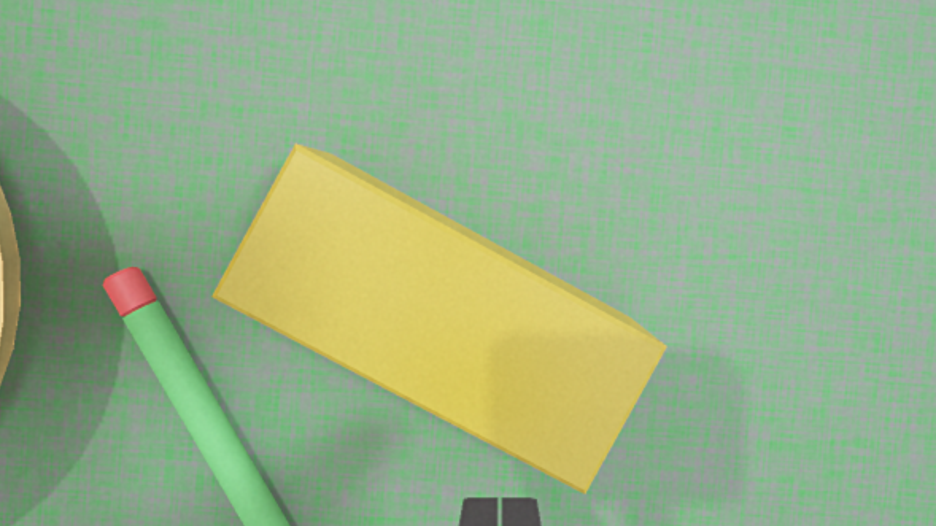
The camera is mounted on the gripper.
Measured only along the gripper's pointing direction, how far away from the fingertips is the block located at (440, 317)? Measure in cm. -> 4.3 centimetres
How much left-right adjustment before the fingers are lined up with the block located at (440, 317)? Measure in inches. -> Left: 0.6 inches
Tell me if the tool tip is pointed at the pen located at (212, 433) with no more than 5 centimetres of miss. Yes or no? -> No
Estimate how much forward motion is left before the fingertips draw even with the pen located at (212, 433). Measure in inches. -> 2.2 inches
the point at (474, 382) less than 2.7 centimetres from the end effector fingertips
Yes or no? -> No
